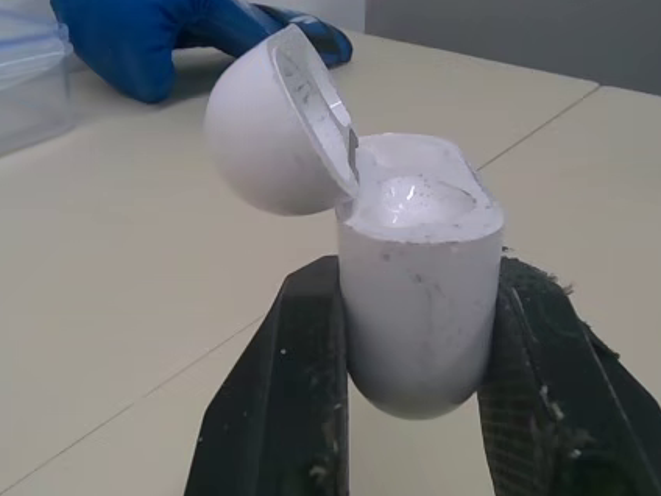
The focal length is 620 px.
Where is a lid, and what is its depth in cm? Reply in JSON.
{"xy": [281, 138], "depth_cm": 7.0}
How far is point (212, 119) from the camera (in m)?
0.073
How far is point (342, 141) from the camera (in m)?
0.081
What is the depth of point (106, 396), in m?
0.237
